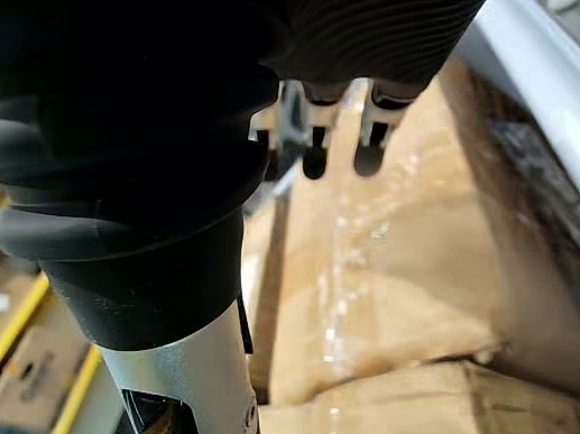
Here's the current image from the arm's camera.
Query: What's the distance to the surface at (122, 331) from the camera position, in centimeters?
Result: roughly 6.5 cm
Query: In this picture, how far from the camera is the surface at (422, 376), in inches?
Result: roughly 3.6 in
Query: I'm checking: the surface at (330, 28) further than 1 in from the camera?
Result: yes
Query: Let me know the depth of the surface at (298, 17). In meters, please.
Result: roughly 0.060 m
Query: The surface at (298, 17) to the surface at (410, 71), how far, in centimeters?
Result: roughly 3.2 cm
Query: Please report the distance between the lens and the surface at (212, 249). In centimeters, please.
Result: roughly 6.5 cm
